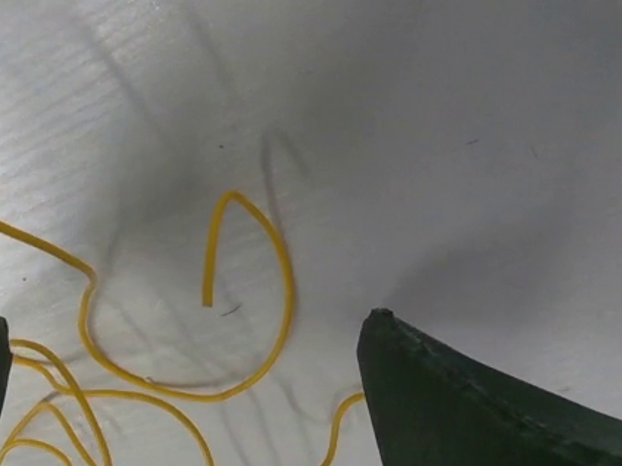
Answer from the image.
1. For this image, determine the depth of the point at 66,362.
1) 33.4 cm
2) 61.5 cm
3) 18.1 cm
3
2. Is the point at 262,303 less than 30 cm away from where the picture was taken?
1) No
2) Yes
2
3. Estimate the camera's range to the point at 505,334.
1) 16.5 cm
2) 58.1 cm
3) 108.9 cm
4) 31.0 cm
1
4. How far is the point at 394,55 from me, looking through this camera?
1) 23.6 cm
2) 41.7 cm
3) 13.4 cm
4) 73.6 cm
3
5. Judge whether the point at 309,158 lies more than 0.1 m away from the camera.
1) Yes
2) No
1
